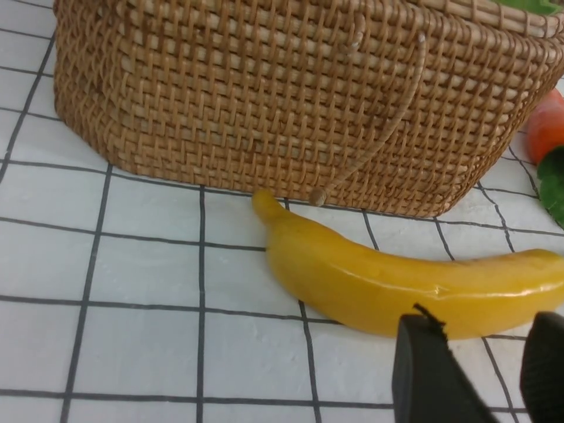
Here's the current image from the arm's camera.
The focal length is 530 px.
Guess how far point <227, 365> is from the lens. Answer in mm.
219 mm
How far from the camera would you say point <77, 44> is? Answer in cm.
24.9 cm
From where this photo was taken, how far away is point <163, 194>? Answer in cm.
27.7 cm
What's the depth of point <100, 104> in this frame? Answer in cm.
25.6 cm
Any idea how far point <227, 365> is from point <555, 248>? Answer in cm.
24.3 cm
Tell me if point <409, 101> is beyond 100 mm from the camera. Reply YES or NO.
YES
